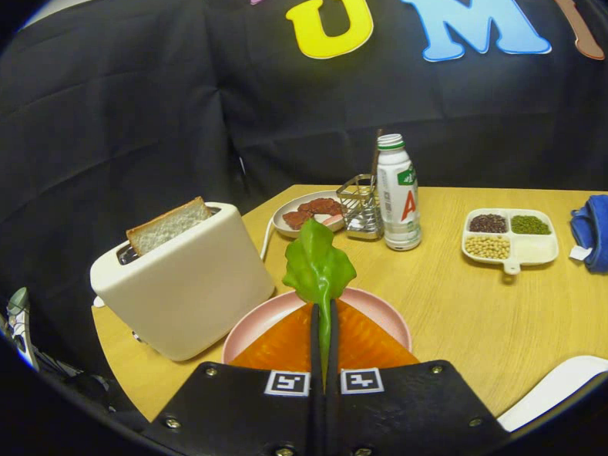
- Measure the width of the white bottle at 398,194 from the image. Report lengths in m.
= 0.060
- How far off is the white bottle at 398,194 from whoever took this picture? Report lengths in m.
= 0.348
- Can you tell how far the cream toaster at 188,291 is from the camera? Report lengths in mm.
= 230
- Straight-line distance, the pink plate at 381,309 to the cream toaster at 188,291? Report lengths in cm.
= 21.4
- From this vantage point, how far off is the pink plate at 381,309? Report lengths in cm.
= 25.3
